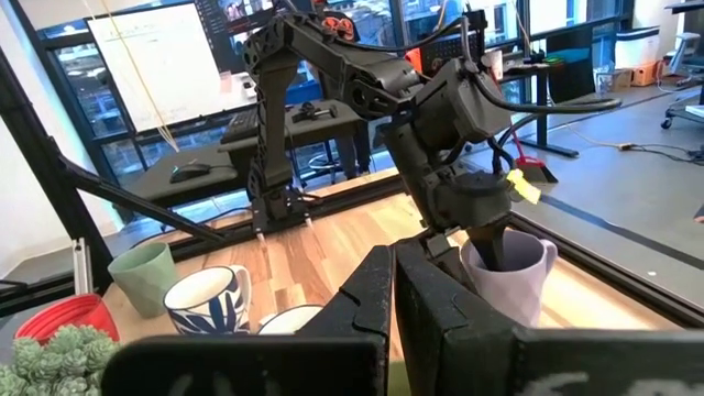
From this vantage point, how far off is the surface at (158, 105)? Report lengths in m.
approx. 3.026 m
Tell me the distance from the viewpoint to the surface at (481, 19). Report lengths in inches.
approx. 91.9 in
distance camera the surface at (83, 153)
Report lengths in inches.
approx. 126.6 in
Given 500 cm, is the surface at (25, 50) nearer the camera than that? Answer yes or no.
yes
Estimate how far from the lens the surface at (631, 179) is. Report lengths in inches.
approx. 97.5 in
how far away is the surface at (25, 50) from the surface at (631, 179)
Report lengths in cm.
approx. 473.2 cm
